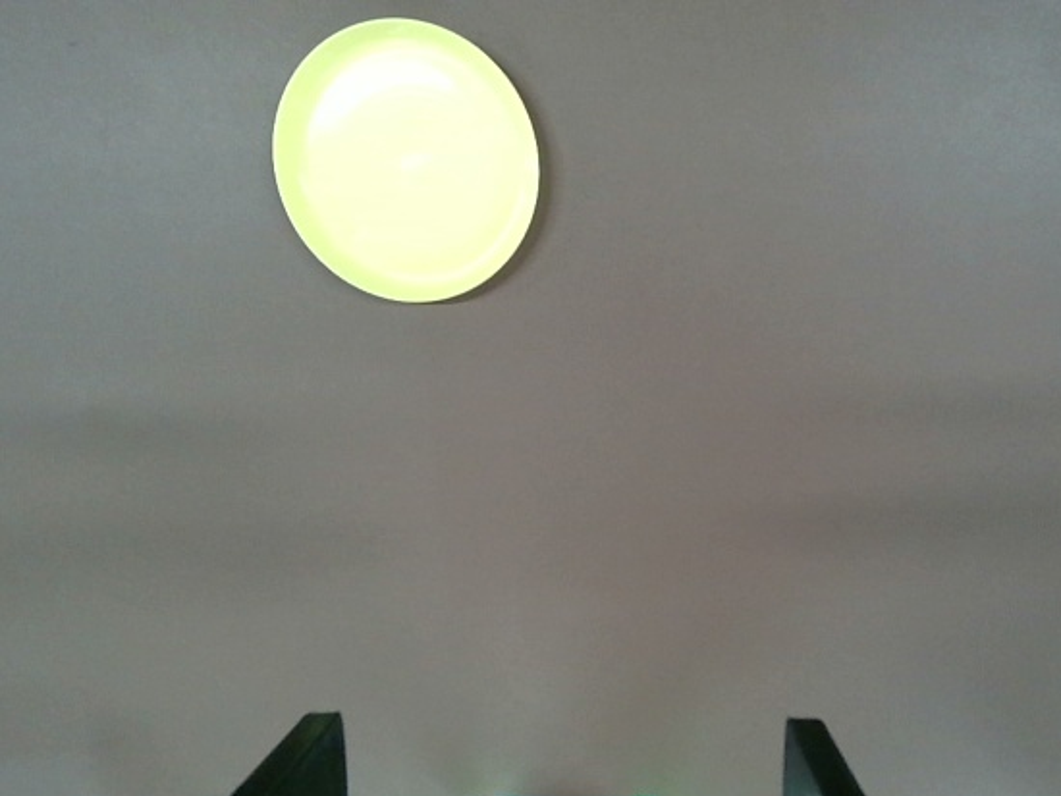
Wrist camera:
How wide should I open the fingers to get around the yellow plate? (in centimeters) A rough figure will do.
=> 18cm
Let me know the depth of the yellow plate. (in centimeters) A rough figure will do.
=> 52cm
